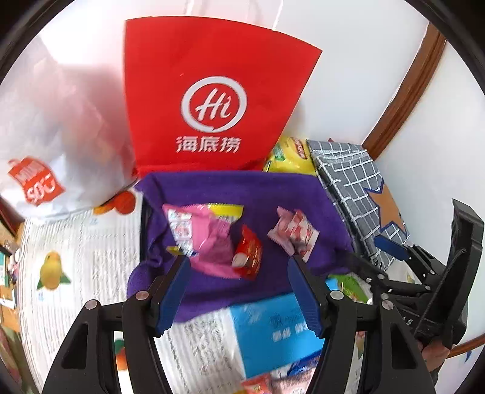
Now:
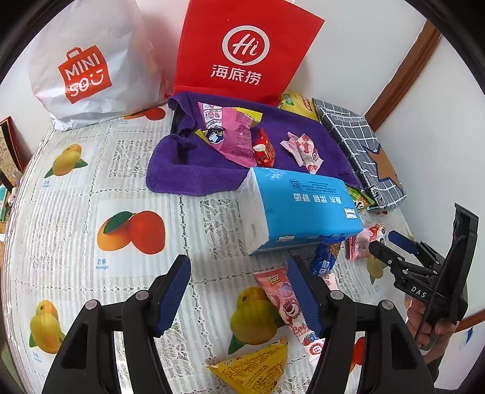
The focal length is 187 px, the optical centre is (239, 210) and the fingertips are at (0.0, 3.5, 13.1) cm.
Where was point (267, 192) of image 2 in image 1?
[244, 340]
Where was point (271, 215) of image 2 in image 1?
[248, 362]
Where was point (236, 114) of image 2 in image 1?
[209, 225]
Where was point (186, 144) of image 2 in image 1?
[159, 264]
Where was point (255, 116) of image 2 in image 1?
[234, 213]
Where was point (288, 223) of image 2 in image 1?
[264, 364]
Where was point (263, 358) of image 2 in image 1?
out of view
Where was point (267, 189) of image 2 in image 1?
[245, 336]
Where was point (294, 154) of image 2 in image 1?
[284, 245]
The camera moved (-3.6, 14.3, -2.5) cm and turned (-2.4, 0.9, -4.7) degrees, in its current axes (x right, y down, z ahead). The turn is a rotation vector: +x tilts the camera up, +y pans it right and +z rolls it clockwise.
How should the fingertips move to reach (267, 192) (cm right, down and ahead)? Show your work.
Same point in image 1: (244, 340)
Lens distortion: too large to triangulate
Depth by eye ≈ 18.6 cm
Right of the camera = (x - centre x) · depth / focal length = (267 - 239) · 18.6 / 187 = 2.8 cm
Down from the camera = (y - centre y) · depth / focal length = (192 - 210) · 18.6 / 187 = -1.8 cm
From the fingertips = (right, down, depth) - fingertips = (2.8, -1.8, 18.6) - (0.0, 3.5, 13.1) = (2.8, -5.3, 5.5) cm
Is that point where the fingertips would close? no
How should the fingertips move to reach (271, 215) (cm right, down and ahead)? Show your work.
Same point in image 1: (248, 362)
Lens distortion: too large to triangulate
Depth by eye ≈ 17.4 cm
Right of the camera = (x - centre x) · depth / focal length = (271 - 239) · 17.4 / 187 = 3.0 cm
Down from the camera = (y - centre y) · depth / focal length = (215 - 210) · 17.4 / 187 = 0.5 cm
From the fingertips = (right, down, depth) - fingertips = (3.0, 0.5, 17.4) - (0.0, 3.5, 13.1) = (3.0, -3.0, 4.3) cm
Is that point where the fingertips would close? no
